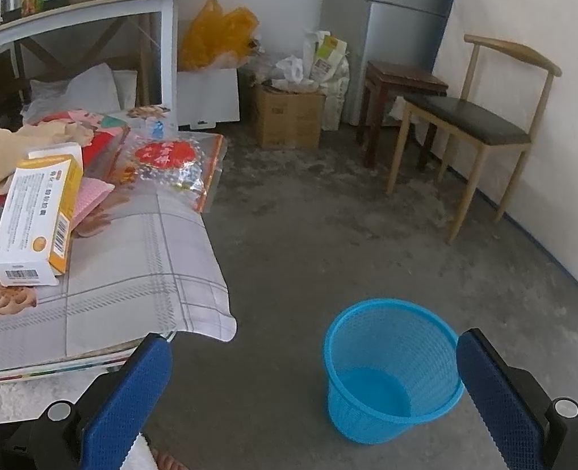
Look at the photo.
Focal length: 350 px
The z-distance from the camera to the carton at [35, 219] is 0.253 meters.
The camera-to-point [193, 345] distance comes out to 0.726 meters.
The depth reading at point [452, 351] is 0.527 meters.
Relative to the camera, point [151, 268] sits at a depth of 0.276 meters.
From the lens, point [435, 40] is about 1.525 meters away.
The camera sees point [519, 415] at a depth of 0.063 meters.
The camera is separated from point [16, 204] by 0.258 meters.
